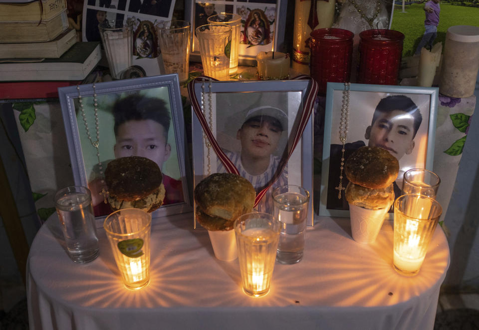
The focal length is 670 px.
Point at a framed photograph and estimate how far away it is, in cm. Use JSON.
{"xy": [254, 134], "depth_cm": 116.9}
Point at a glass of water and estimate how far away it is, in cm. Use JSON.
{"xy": [291, 221], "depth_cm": 107.8}
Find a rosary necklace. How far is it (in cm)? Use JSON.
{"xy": [97, 136], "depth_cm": 114.9}
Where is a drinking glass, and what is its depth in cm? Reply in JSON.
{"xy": [257, 250], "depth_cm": 99.9}
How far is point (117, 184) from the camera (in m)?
1.08
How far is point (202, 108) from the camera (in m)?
1.16
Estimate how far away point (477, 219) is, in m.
1.52
